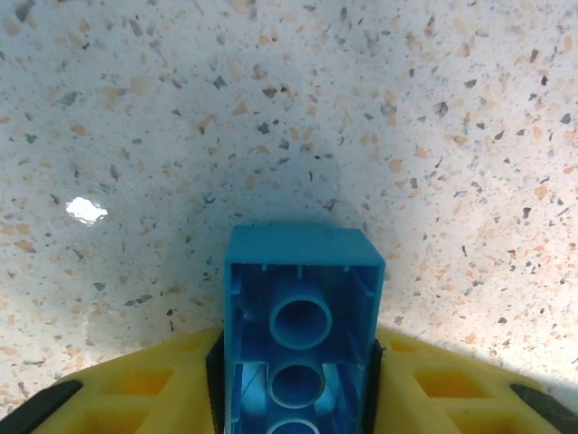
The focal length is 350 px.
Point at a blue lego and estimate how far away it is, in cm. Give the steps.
Location: (303, 284)
Edges: (225, 329), (375, 329)
Apparent size = 375 - 225 = 150 px
Actual size ≈ 3.2 cm
Distance = focal length × actual size / apparent size = 350 × 3.2 / 150 = 7.5 cm
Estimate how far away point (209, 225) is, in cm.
8.8
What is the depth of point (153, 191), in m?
0.083
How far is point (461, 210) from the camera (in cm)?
9.6
